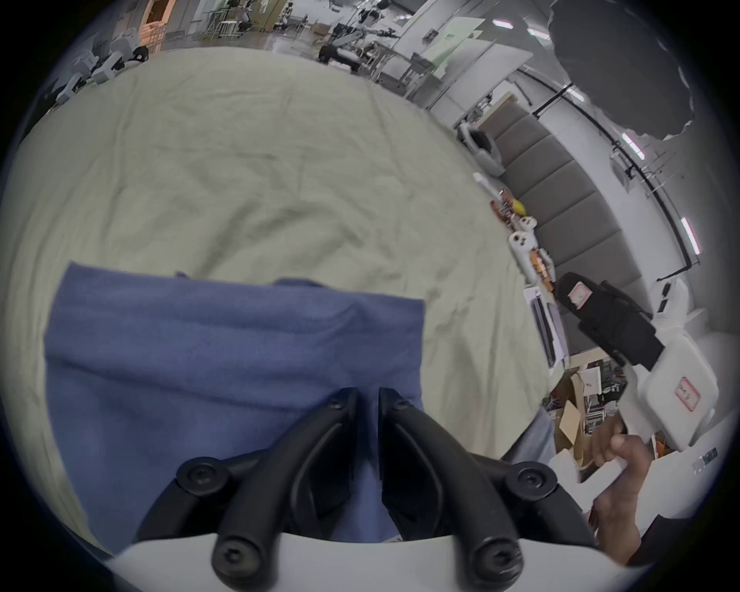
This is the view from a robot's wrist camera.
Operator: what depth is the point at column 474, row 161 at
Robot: 65.5 centimeters
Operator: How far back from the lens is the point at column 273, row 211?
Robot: 16.2 centimeters
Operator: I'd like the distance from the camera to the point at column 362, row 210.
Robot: 22.0 centimeters
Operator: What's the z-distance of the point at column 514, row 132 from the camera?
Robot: 64.4 centimeters
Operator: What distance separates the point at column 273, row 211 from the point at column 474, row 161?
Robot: 80.8 centimeters
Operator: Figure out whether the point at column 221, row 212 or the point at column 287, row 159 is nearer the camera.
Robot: The point at column 221, row 212
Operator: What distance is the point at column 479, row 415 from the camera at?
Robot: 20.2 centimeters
